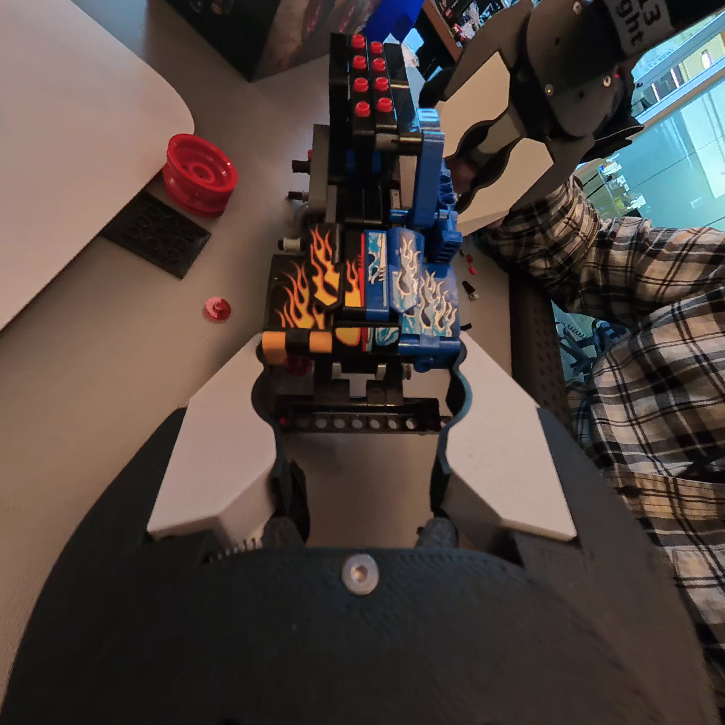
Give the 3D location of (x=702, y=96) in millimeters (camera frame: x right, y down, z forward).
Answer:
(3492, -2725, 3120)

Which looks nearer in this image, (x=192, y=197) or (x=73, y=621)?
(x=73, y=621)

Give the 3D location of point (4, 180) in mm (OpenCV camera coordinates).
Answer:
(-127, -65, 108)

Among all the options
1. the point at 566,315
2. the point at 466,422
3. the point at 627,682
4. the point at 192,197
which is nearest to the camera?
the point at 627,682

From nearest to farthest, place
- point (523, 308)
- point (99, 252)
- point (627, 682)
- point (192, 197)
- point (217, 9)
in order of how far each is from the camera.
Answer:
point (627, 682) < point (99, 252) < point (192, 197) < point (217, 9) < point (523, 308)

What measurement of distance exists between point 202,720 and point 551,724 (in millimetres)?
42

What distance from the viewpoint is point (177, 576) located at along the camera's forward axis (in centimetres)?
5.2

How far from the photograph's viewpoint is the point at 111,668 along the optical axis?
4.0cm

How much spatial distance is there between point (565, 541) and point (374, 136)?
0.425 ft

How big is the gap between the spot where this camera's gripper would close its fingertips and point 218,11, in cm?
22.8

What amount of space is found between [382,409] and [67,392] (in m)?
0.11

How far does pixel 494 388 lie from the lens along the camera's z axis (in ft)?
0.31

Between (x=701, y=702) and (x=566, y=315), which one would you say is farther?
(x=566, y=315)

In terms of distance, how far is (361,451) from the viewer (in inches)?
6.78

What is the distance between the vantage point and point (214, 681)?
3.9cm

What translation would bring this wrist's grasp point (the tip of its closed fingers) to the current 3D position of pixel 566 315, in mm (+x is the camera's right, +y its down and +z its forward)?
(2299, -510, 3275)

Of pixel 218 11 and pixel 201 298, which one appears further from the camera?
pixel 218 11

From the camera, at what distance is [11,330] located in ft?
0.32

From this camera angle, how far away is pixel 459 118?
0.541 ft

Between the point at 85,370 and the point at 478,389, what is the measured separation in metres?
0.14

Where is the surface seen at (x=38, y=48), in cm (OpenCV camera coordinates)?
(-13.9, -13.4, 13.0)

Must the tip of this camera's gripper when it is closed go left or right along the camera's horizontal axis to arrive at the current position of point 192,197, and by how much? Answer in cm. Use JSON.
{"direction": "left", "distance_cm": 8.3}

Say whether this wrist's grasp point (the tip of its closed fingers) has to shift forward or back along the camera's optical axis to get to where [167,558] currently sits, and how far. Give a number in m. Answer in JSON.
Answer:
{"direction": "back", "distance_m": 0.097}

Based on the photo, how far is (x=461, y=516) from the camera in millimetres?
69

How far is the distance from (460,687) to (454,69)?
0.23 m

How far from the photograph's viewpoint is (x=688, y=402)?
0.27 meters

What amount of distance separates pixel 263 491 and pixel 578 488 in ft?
0.23
